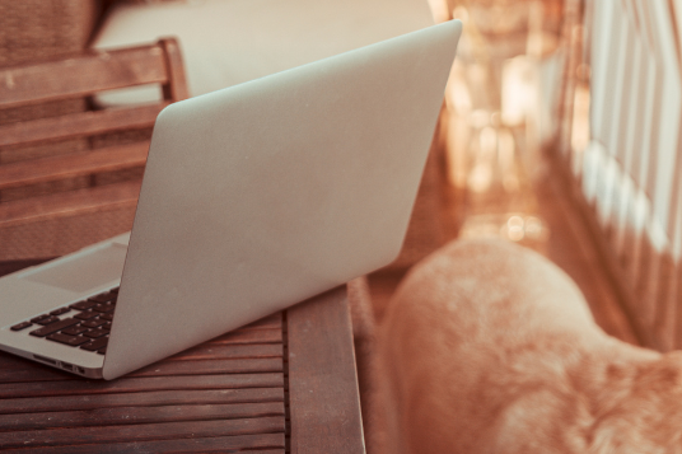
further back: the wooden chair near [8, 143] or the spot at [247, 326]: the wooden chair near [8, 143]
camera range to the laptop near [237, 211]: 81 cm
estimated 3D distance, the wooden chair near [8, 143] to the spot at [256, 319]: 54 cm
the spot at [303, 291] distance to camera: 95 cm
